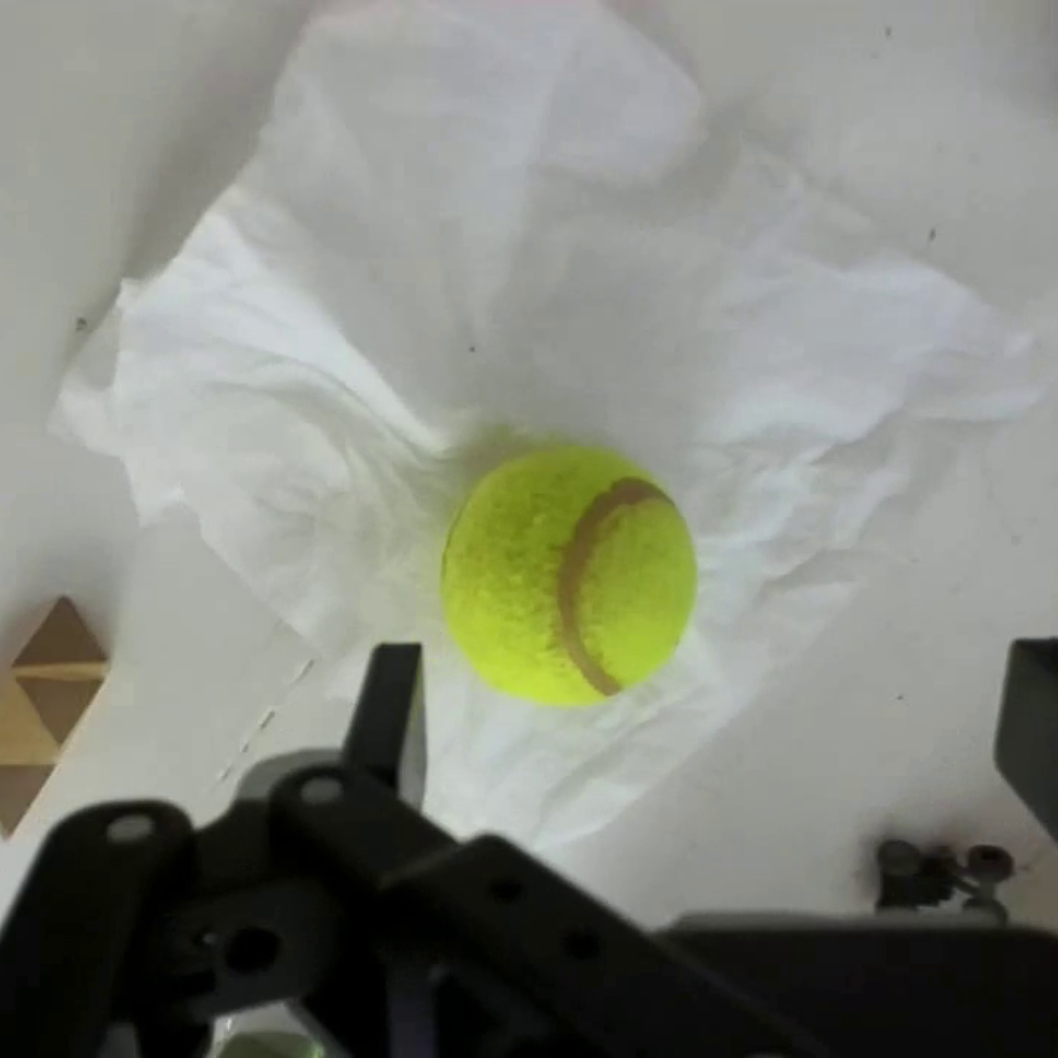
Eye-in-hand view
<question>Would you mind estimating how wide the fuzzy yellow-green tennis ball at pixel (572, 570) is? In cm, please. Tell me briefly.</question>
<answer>About 6.1 cm.</answer>
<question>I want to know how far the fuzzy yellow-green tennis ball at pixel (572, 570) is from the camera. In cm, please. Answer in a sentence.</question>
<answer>It's roughly 24.3 cm from the lens.</answer>
